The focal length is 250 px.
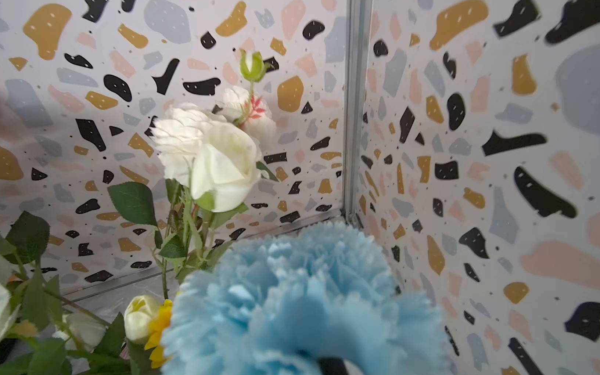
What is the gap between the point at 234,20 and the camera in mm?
389

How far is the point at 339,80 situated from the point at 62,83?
0.454m

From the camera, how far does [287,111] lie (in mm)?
503

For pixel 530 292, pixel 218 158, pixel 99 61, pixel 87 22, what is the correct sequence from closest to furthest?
1. pixel 218 158
2. pixel 530 292
3. pixel 87 22
4. pixel 99 61

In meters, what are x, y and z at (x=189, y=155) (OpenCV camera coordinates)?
(-0.088, -0.024, 0.199)

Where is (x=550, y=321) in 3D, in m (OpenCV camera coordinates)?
(0.264, 0.131, 0.253)

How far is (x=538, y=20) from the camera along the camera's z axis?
21.1 centimetres

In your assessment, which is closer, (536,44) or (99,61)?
(536,44)

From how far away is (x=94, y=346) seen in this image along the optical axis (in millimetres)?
257

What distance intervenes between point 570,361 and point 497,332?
81 millimetres

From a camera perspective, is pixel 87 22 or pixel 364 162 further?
pixel 364 162

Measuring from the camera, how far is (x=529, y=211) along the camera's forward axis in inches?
9.87

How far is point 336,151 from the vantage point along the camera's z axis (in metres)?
0.601

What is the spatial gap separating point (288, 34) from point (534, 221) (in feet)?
1.358

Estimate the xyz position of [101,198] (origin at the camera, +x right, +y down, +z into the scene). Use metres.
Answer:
(-0.402, 0.022, 0.507)

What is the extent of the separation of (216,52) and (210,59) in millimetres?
14

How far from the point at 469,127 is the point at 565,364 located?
0.254m

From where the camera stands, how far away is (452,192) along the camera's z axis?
34.4cm

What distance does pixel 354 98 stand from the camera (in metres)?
0.501

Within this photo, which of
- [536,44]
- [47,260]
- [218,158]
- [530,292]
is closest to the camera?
[218,158]

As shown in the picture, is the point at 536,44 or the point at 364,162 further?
the point at 364,162

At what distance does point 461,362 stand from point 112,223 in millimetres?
723

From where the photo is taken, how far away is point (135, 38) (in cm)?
37.0
